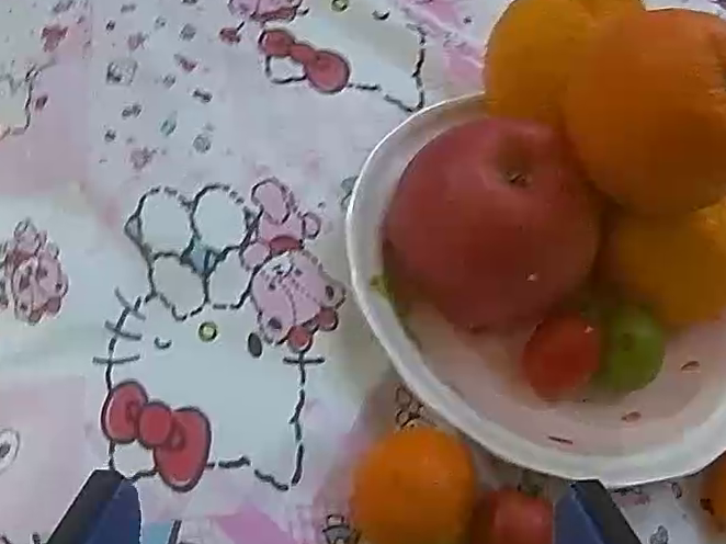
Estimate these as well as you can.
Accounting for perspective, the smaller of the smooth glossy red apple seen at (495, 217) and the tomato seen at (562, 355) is the tomato.
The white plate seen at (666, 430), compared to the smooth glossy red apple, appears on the right side in the image.
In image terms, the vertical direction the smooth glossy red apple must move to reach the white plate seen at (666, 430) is down.
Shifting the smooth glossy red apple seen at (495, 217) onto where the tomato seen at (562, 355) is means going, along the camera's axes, 0.030 m to the right, 0.049 m down and 0.018 m forward.
